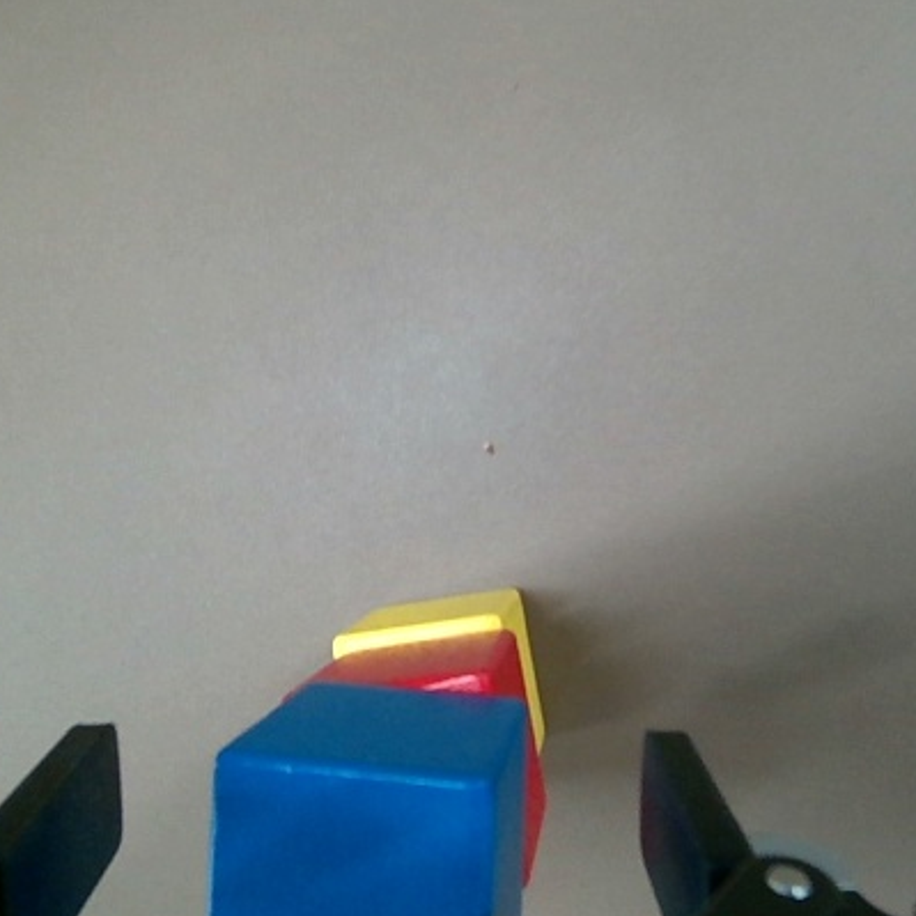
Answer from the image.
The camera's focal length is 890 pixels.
From the fingertips, how would one move along the gripper's axes to arrive at the blue cube at <370, 843>? Answer in mm. Roughly is fine.
Answer:
2 millimeters to the left, 6 millimeters down and 19 millimeters back to reach the blue cube at <370, 843>.
